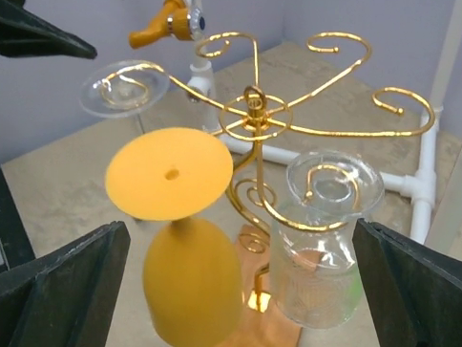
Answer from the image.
so is the wooden board at x=263, y=342 left of the tool tip or what
True or false?
False.

How far ahead of the fingertips is the wooden board at x=263, y=342, measured along the gripper's pointing direction? No need to be exact. Tell me briefly.
The wooden board at x=263, y=342 is 0.08m ahead.

